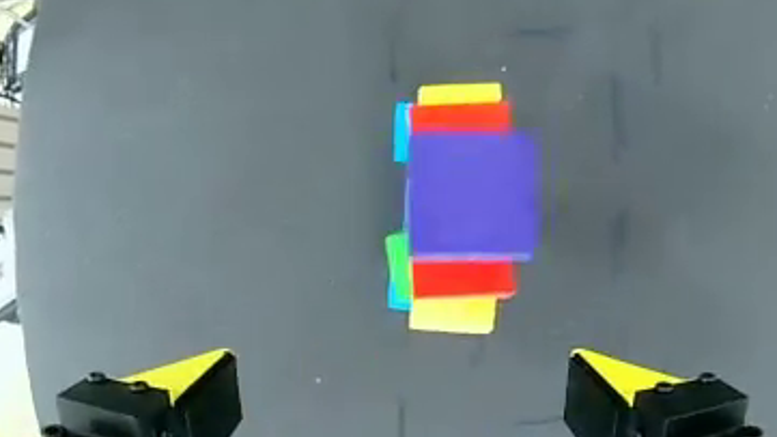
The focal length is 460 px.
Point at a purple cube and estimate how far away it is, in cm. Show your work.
Location: (474, 181)
Edges: (407, 196), (537, 196)
Apparent span = 537 − 407 = 130 px
Real span ≈ 3.8 cm
Depth = focal length × real span / apparent span = 460 × 3.8 / 130 = 13.4 cm
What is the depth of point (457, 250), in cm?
13.3
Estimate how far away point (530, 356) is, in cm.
24.4
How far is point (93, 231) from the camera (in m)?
0.269
